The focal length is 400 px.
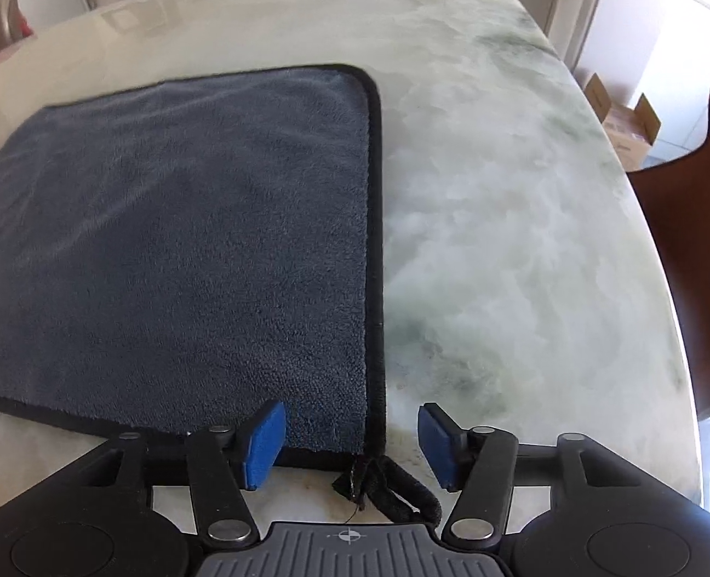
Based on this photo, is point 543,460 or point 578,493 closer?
point 578,493

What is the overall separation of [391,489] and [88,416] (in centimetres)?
14.5

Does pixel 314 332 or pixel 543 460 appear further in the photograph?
pixel 314 332

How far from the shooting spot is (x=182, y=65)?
0.327m

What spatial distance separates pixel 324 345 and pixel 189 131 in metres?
0.181

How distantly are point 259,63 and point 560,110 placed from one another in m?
0.259

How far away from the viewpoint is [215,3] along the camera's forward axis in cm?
41.4

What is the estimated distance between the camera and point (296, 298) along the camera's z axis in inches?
7.58

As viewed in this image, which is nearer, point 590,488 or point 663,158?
point 590,488

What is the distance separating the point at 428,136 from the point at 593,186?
0.121 m

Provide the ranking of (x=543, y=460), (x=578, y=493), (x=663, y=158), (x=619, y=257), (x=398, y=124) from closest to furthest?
1. (x=578, y=493)
2. (x=543, y=460)
3. (x=619, y=257)
4. (x=398, y=124)
5. (x=663, y=158)

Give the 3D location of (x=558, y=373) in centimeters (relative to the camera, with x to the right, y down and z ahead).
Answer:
(10.0, 4.0, 18.0)

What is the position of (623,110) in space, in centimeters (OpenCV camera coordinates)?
(85.8, -58.4, 102.1)

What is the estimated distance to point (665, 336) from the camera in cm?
18.9

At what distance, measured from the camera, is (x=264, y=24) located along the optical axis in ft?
1.189

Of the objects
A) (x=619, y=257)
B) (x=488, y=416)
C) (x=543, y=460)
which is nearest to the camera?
(x=543, y=460)

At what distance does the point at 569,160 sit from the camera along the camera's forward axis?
25.6 centimetres

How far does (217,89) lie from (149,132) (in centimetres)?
6.7

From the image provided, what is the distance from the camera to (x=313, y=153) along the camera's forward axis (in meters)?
0.242

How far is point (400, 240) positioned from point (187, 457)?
16.4 cm

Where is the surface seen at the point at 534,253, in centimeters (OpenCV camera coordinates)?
(10.1, -2.1, 21.5)

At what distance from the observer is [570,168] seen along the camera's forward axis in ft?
0.827

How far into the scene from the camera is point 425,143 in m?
0.258
